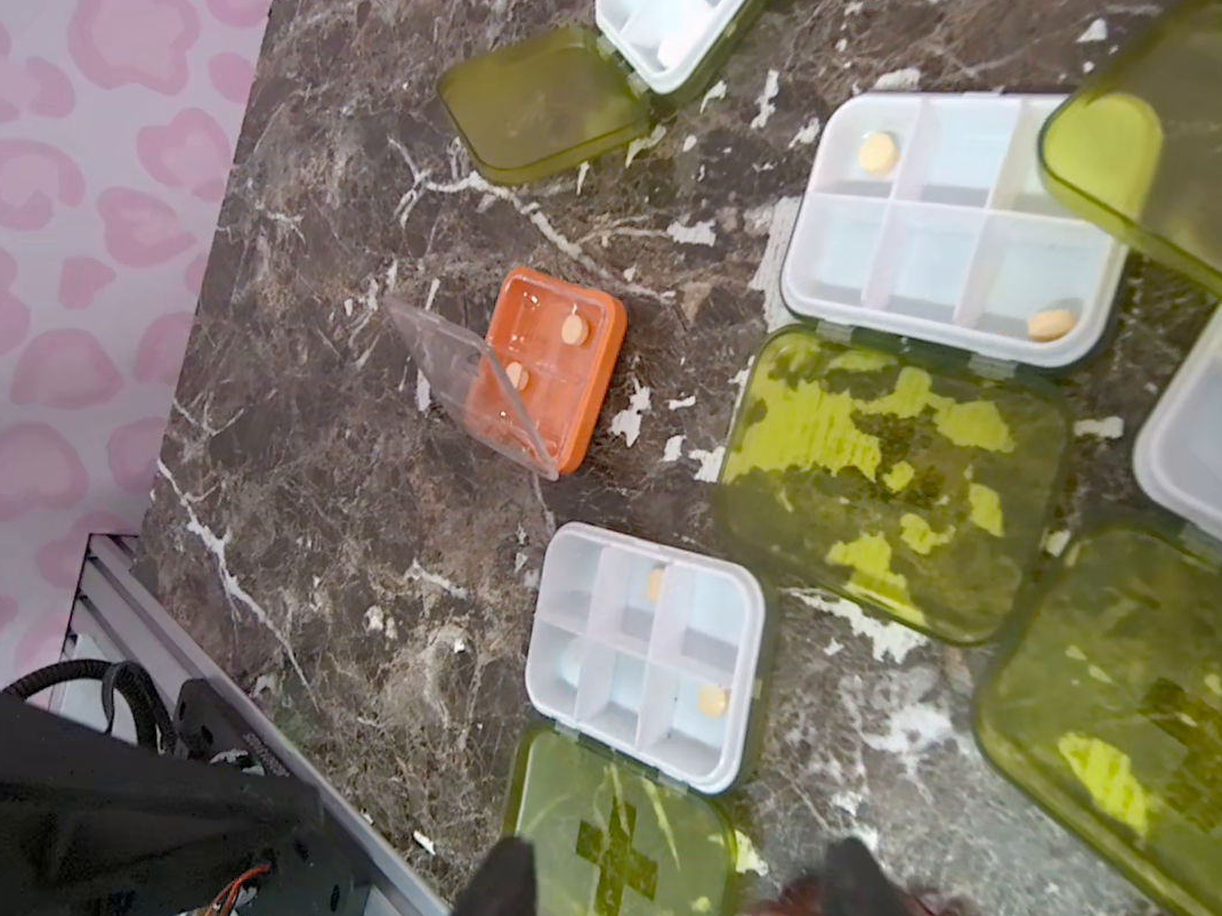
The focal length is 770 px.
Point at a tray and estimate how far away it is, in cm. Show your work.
Pixel: (932, 251)
Edges: (936, 342), (991, 95)
Size in pixels = √((991 - 936)² + (342 - 95)²) = 253 px
True size ≈ 6.6 cm
Distance from the camera = focal length × true size / size in pixels = 770 × 6.6 / 253 = 20.1 cm
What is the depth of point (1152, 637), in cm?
18.7
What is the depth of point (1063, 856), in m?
0.19
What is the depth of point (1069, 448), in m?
0.20
